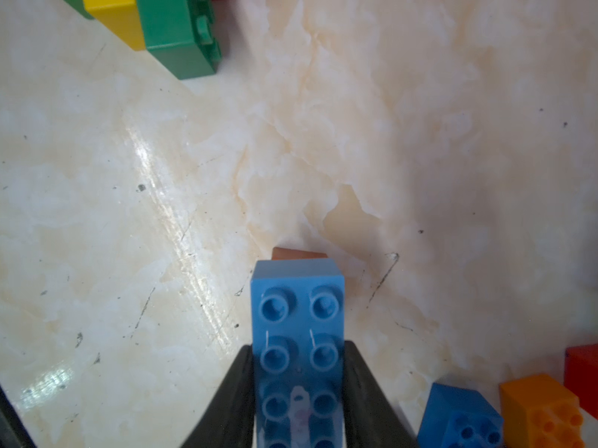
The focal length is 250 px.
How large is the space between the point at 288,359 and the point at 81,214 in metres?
0.131

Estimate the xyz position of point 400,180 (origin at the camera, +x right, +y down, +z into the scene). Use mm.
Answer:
(57, -23, 141)

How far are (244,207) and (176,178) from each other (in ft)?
0.126

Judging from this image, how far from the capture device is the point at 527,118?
140mm

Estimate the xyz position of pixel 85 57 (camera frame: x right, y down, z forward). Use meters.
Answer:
(-0.106, -0.077, 0.123)

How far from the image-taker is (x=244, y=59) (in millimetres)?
127

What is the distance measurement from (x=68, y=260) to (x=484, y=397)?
0.856 feet

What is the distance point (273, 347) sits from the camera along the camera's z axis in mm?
81

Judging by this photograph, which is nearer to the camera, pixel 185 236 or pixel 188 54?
pixel 188 54

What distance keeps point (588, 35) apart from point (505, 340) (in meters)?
0.170

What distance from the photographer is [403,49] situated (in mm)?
131

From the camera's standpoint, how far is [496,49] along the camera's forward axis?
5.27 inches

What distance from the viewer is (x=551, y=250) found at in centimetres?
15.3

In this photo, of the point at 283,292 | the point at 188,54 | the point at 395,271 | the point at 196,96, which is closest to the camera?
the point at 283,292

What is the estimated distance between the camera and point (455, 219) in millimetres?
146

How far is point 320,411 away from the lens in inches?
3.38

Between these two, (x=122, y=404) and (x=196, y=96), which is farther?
(x=122, y=404)

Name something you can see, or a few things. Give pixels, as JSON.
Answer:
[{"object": "orange brick", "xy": [298, 252]}]
